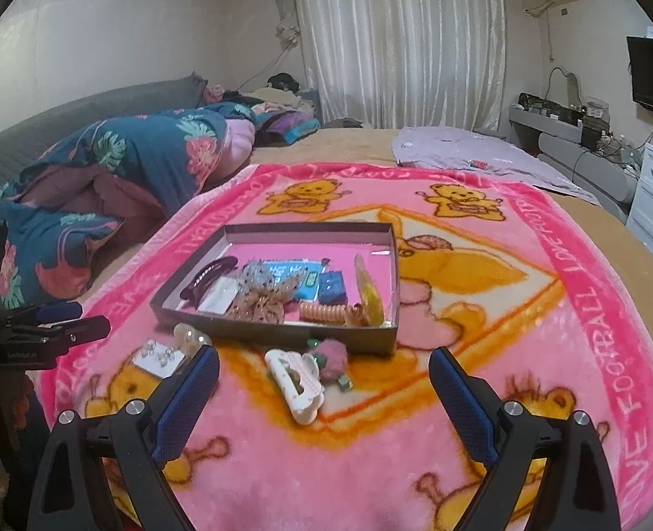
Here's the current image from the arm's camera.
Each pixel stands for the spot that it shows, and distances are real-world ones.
Checking: how far is the spot at (515, 185) from the spot at (283, 113)?

1.257 metres

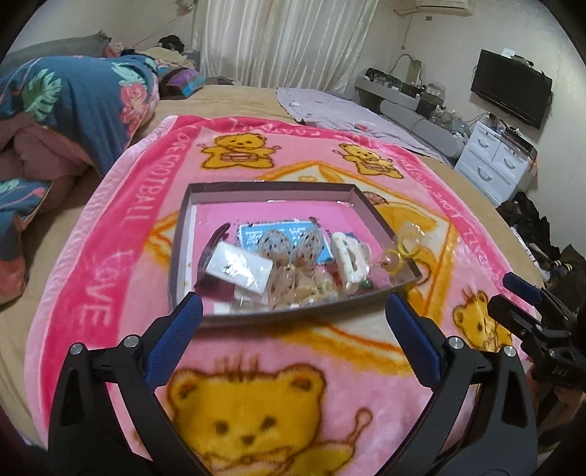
Checking: how far is the spot at (221, 64) from the spot at (196, 104)?

1.762 metres

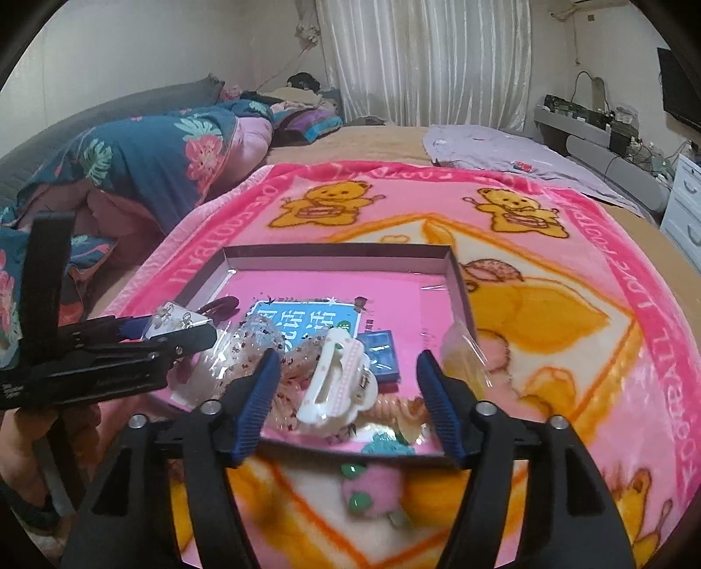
Checking: how far is the spot at (299, 106) from the spot at (473, 204)?

1.882 metres

